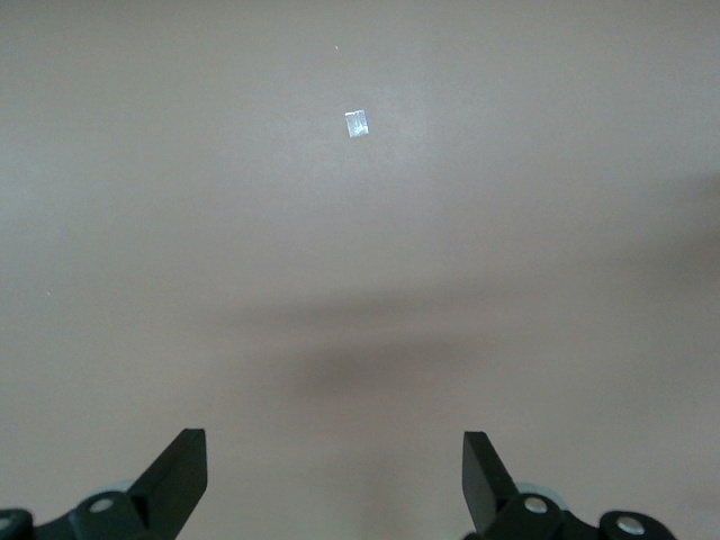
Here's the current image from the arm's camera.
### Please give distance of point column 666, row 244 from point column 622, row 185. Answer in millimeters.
101 mm.

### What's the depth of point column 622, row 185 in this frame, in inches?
21.8 in.

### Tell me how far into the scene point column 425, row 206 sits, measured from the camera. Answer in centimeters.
56.4 cm.

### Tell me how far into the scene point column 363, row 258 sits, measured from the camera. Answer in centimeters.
58.0 cm.

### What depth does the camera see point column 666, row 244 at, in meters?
0.567 m.

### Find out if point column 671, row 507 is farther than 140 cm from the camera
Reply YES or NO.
NO.

